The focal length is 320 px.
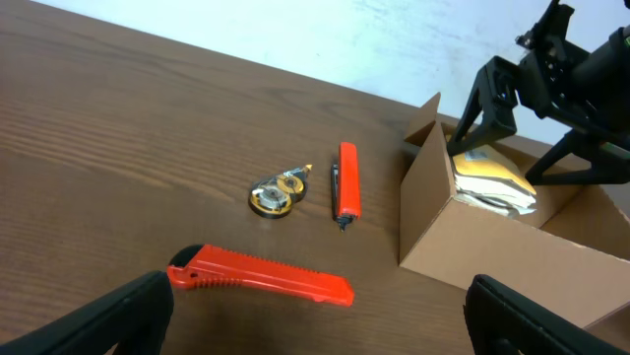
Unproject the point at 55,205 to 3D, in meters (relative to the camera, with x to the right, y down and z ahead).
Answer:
(-0.217, 0.022, 0.261)

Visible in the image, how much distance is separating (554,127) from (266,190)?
0.653 metres

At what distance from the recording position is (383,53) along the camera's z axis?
22.34 inches

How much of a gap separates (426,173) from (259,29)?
39.2 cm

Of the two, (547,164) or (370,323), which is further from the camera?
(547,164)

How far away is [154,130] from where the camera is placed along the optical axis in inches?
14.30

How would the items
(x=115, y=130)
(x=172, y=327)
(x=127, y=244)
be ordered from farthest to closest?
(x=115, y=130)
(x=127, y=244)
(x=172, y=327)

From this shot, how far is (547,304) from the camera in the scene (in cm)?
29.7

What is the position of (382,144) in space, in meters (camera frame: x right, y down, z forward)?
(0.097, -0.051, 0.483)

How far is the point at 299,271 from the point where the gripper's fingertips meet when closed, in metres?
0.176

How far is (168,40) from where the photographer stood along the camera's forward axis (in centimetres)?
54.9

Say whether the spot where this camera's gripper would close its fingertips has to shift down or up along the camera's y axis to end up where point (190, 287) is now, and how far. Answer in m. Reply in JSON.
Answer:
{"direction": "down", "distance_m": 0.048}

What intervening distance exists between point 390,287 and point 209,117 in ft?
0.979

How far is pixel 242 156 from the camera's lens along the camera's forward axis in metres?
0.374

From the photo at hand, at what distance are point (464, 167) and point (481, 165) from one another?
0.020 m

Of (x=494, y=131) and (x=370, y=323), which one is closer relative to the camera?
(x=494, y=131)

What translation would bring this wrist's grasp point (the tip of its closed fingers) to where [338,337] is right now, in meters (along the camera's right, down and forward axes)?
(0.016, 0.088, 0.149)

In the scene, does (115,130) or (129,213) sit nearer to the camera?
(129,213)

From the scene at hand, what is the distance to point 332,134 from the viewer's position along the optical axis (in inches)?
18.31

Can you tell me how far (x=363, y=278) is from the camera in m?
0.292

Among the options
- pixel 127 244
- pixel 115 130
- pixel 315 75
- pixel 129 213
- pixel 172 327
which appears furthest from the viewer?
pixel 315 75

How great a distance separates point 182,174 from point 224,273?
0.432 ft

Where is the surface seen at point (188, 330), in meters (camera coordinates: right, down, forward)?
(-0.089, 0.105, 0.219)

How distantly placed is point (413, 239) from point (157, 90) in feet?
1.225

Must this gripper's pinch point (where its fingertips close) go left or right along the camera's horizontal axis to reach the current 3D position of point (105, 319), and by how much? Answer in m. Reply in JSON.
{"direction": "left", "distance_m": 0.045}

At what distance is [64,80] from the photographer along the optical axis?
38.7cm

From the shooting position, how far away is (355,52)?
1.860 ft
